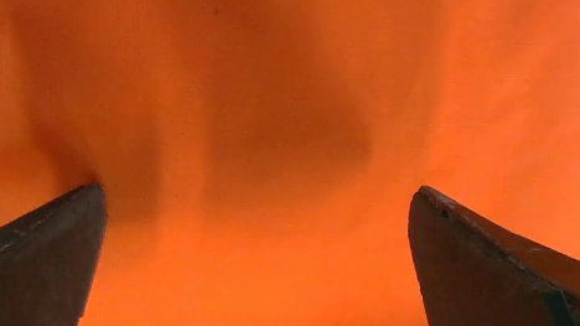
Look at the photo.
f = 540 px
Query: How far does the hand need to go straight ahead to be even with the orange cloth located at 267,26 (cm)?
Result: That'd be 2.6 centimetres.
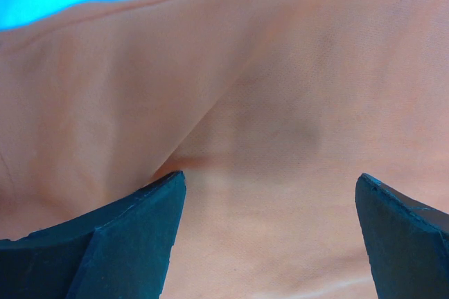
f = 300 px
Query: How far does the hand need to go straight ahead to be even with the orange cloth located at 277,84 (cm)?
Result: That'd be 3.8 centimetres.
